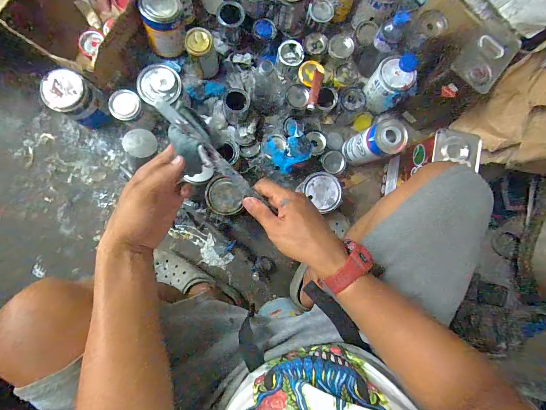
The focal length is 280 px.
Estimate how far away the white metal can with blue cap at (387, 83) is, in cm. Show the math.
Edges: (365, 98), (417, 64)
Real size ≈ 17.4 cm
Apparent size = sqrt((417 - 365)^2 + (98 - 64)^2) = 62 px
Distance from the camera = focal length * real size / apparent size = 280 * 17.4 / 62 = 78.6 cm
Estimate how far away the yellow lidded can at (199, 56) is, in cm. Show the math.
Edges: (195, 27), (208, 79)
Real size ≈ 14.5 cm
Apparent size = sqrt((208 - 195)^2 + (79 - 27)^2) = 54 px
Distance from the camera = focal length * real size / apparent size = 280 * 14.5 / 54 = 75.2 cm
